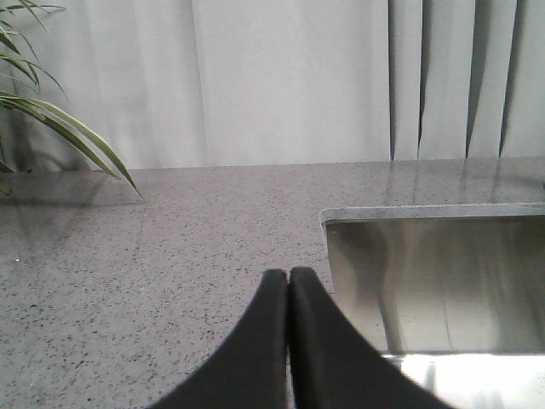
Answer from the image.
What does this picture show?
It shows a speckled stone-like countertop with a metal basin set into it, a pale wall behind, some green leaves on the left and dark gripper fingers at the bottom.

How long would a straight line from the spot at pixel 196,145 to the speckled grey counter near 154,256 be?
Measured point to point, the spot at pixel 196,145 and the speckled grey counter near 154,256 are 28.3 centimetres apart.

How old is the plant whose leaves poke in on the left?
I can't tell the plant's age from a photo.

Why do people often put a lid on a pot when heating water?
A lid keeps heat in, so the water boils sooner.

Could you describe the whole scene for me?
A speckled greyish surface stretches back to a pale wall or curtain, with vertical folds towards the right. A shiny metal basin is set into the surface on the right, and long green leaves hang in from the left. Dark, pointed gripper fingers reach in from the bottom edge.

What depth would a depth sensor at the camera report for the spot at pixel 495,137?
The spot at pixel 495,137 is at a depth of 62.5 centimetres.

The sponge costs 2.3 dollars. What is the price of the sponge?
2.3 dollars

distance from camera to the speckled grey counter near 154,256?
The speckled grey counter near 154,256 sits 40.1 centimetres from the camera.

